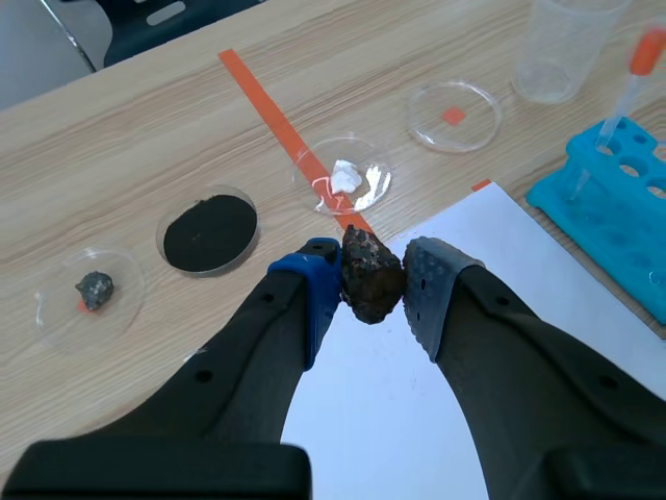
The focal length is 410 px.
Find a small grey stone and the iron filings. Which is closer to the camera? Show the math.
Small grey stone: pixel (93, 288), depth ~ 32.3 cm
Iron filings: pixel (210, 229), depth ~ 35.7 cm
Comparison: 32.3 < 35.7
Answer: small grey stone
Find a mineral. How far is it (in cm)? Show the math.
Position in the image: (369, 280)
Opposite edges: (374, 234), (374, 323)
Span in pixels = 323 - 234 = 89 px
True span ~ 3.2 cm
Depth = focal length * true span / span in pixels = 410 * 3.2 / 89 = 14.7 cm
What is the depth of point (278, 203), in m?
0.369
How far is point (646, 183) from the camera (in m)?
0.265
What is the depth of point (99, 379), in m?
0.303
